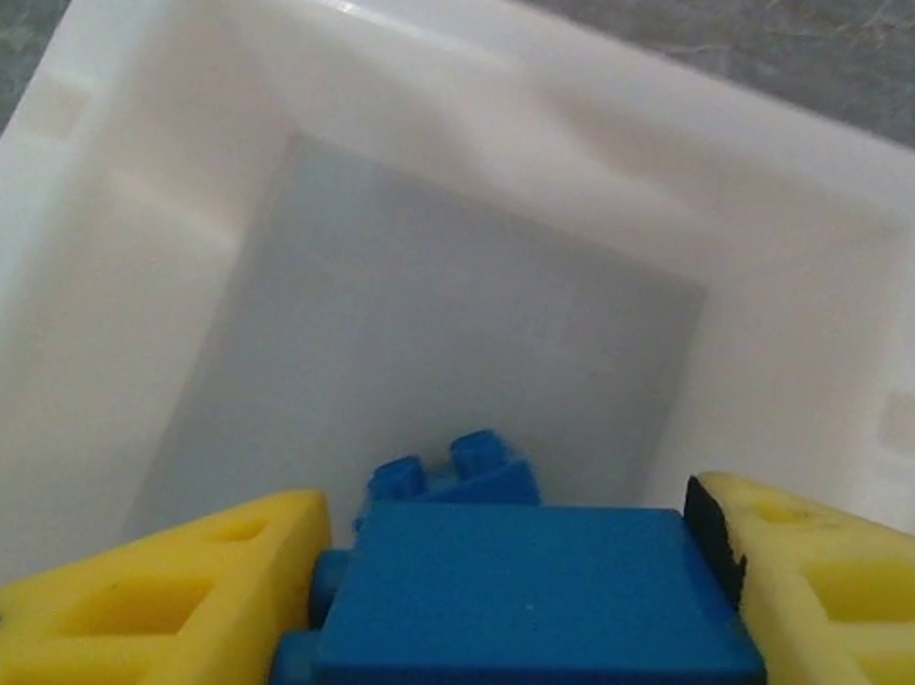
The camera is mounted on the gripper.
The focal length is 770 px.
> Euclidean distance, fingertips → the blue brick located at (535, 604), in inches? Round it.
About 1 inch.
